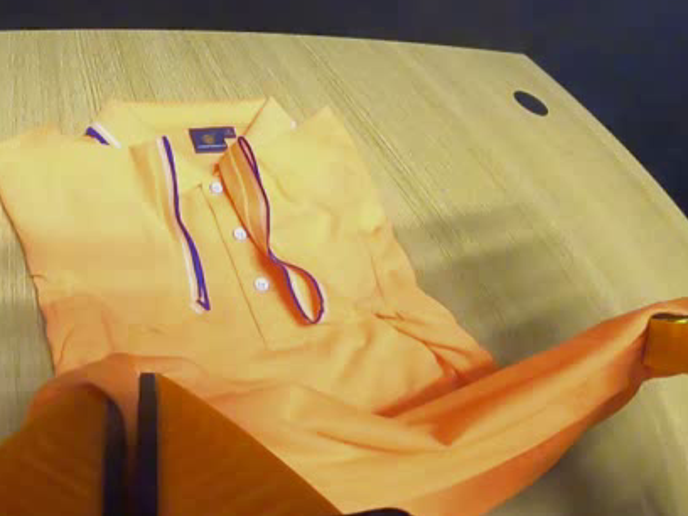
Q: From where this photo was taken, how far away is point <10, 238>? Give it in centimeters.
A: 29.3 centimeters
Q: What's the as-the-crow-flies distance from point <442, 422> to the orange shirt at <213, 250>? Give it in centimeters.
A: 19.1 centimeters
Q: how far away is point <279, 76> from point <115, 31>
Give it in centimeters.
A: 19.1 centimeters
Q: Estimate how far from the lens the orange shirt at <213, 250> is. Give it in centimeters.
A: 34.5 centimeters
Q: Can you tell how far point <174, 442> is from the camera? Give it in centimeters.
A: 11.5 centimeters
Q: Can you tell me whether point <186, 302> or point <115, 31> is closer to the camera?
A: Point <186, 302>
